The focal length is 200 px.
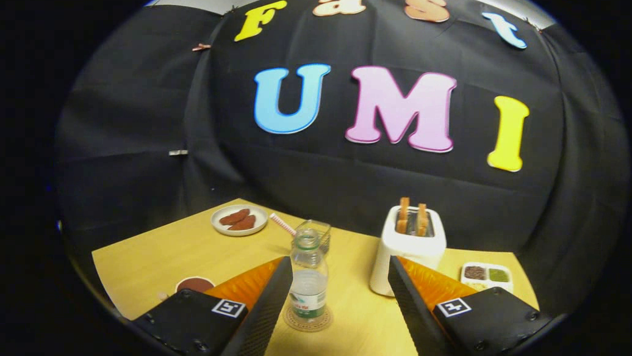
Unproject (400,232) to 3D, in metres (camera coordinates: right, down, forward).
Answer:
(0.159, 0.120, 0.344)

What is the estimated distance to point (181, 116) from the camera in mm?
917

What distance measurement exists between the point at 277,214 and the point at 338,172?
1.014ft

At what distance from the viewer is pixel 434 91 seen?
19.23 inches

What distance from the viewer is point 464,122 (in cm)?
47.1

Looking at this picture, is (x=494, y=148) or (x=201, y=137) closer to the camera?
(x=494, y=148)

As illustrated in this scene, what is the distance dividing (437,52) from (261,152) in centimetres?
80.8

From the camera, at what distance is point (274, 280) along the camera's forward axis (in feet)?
0.352

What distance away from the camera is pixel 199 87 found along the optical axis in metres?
0.928

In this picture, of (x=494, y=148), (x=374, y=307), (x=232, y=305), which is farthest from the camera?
(x=494, y=148)

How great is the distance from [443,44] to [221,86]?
102.8cm

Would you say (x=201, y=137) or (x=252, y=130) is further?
(x=201, y=137)

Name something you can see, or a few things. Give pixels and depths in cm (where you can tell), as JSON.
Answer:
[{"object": "clear glass cup", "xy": [316, 234]}, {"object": "round tan woven coaster", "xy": [308, 320], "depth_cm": 24.8}, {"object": "pale wooden table", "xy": [179, 257]}, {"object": "red-and-white striped straw", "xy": [282, 224], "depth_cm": 42.9}]

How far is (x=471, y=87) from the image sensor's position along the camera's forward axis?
43.2cm

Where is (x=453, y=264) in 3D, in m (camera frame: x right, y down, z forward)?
(0.367, 0.275, 0.403)

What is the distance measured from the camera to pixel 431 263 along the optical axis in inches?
10.63

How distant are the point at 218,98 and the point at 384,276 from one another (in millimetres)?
1099

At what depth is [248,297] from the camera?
8.6cm
